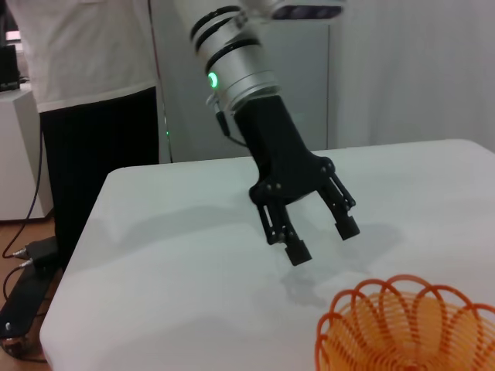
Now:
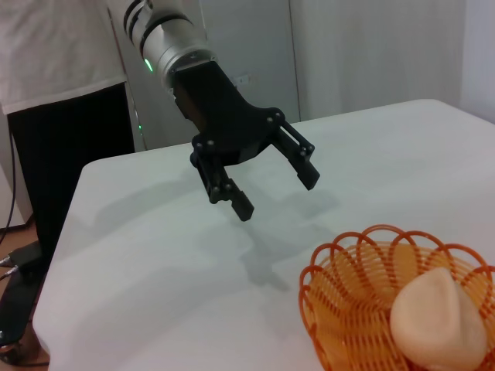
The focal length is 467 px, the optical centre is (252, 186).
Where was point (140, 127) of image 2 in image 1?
[167, 133]
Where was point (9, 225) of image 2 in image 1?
[29, 217]
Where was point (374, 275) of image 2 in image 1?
[396, 327]
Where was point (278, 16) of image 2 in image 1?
[315, 39]
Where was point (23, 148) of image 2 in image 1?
[52, 146]
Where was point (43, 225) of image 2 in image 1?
[62, 225]
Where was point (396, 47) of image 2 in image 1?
[433, 83]
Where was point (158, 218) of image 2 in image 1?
[178, 236]
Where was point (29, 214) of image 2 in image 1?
[49, 208]
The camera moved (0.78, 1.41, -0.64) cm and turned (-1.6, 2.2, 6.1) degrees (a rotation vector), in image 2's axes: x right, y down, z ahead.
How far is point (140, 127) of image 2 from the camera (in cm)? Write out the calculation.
In image 1: (167, 133)
Lens distortion: small
With the camera's turn undone = (167, 133) rotated by (1.6, -2.2, -6.1) degrees = (142, 130)
Shift in y = 130 - 127 = 3 px, too small to triangulate
Estimated depth ≈ 147.3 cm
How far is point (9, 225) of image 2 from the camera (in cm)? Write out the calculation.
In image 1: (29, 217)
Lens distortion: small
With the camera's turn undone = (29, 217) rotated by (1.6, -2.2, -6.1) degrees = (11, 229)
Shift in y = 229 - 225 = 4 px, too small to triangulate
Estimated depth ≈ 163.7 cm
